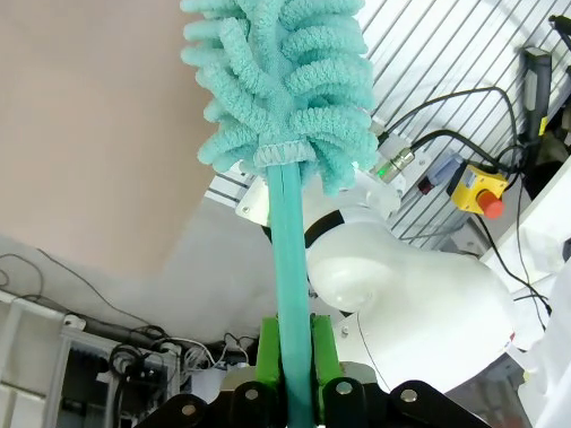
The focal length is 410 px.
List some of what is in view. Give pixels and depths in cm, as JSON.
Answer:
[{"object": "yellow box", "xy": [466, 185], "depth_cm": 64.5}, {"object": "red button", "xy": [490, 206], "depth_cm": 61.3}]

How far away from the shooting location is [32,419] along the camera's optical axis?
2.259 meters

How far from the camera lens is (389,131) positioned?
579 millimetres

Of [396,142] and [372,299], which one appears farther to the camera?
[396,142]

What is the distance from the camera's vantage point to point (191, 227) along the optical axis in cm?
158.7

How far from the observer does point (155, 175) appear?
444 mm

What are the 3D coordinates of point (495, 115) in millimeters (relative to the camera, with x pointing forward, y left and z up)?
(622, -358, 168)

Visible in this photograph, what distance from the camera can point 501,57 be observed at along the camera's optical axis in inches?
22.15

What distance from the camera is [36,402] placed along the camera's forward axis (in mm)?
2191

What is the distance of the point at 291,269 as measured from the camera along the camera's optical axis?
0.117m

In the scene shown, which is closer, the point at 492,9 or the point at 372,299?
the point at 372,299

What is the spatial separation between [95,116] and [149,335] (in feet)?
5.632

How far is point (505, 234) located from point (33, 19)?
749 mm

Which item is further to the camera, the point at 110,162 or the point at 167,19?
the point at 110,162

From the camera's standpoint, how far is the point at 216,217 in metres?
1.579

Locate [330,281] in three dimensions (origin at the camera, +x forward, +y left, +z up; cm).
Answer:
(43.0, -4.8, -7.2)

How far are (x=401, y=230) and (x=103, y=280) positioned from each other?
4.589ft

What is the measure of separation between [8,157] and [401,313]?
0.446 metres
